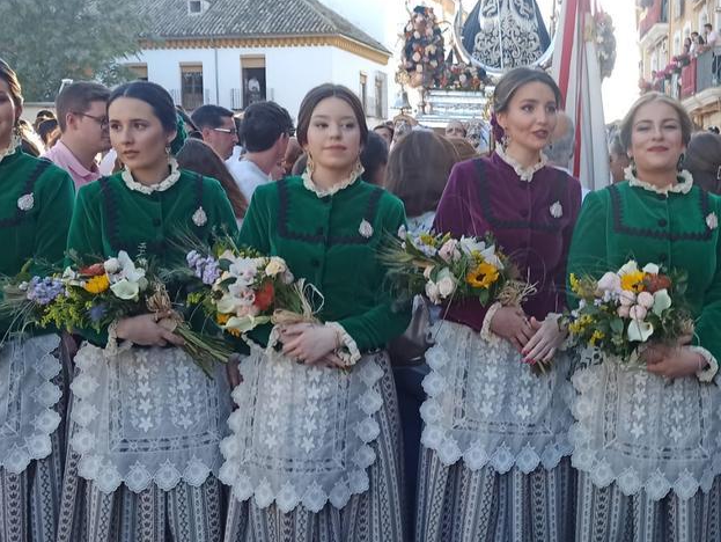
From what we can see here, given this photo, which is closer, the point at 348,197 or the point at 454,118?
the point at 348,197

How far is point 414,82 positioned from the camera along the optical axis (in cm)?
1270

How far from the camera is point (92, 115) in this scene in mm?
5177

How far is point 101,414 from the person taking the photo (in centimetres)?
333

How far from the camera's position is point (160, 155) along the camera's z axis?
3477 millimetres

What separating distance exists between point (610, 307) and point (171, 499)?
154 centimetres

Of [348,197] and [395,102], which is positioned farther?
[395,102]

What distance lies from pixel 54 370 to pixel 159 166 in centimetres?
76

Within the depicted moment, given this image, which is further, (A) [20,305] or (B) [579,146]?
(B) [579,146]

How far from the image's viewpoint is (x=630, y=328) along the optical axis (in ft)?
9.15

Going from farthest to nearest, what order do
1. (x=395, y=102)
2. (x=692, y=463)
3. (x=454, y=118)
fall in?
(x=395, y=102), (x=454, y=118), (x=692, y=463)

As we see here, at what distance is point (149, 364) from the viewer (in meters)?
3.29

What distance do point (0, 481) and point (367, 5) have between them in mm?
46952

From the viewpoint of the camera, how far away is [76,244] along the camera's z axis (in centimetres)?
341

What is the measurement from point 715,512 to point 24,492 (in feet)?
7.43

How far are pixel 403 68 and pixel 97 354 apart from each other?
32.3ft

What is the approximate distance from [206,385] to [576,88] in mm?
2887

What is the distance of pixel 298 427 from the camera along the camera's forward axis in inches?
124

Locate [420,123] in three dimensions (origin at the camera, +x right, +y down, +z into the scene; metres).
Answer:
(0.72, -1.74, 11.88)

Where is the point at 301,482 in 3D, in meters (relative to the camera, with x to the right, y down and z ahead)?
(-0.18, 0.65, 3.14)

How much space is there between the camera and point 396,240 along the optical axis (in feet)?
10.6

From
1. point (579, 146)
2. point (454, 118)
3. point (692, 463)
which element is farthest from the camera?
point (454, 118)

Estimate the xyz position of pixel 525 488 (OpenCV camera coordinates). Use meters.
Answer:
(0.54, 0.71, 3.23)
